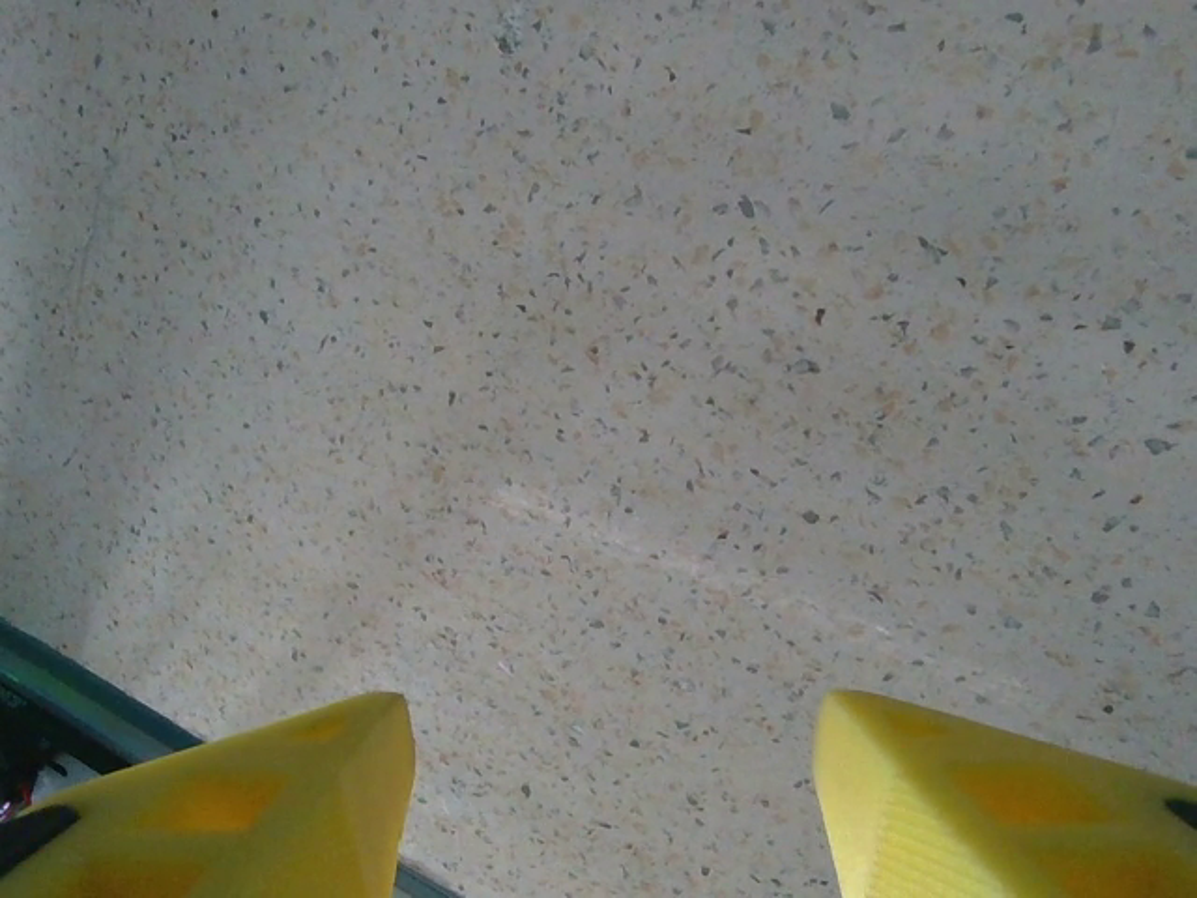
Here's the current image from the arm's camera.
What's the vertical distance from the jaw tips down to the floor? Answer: 10.0 centimeters
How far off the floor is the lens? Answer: 17.3 centimeters
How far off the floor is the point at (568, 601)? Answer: 0.0 centimeters
